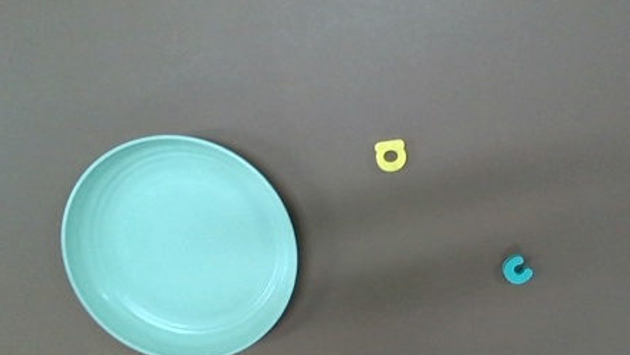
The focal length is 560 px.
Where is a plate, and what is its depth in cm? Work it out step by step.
Position in the image: (180, 237)
Opposite edges: (62, 248), (296, 248)
Size in the image = 296 - 62 = 234 px
Physical size ~ 19.6 cm
Distance from the camera = focal length * physical size / size in the image = 560 * 19.6 / 234 = 46.9 cm
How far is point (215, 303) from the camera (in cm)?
49.1
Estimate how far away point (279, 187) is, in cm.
47.1
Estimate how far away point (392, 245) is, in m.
0.482
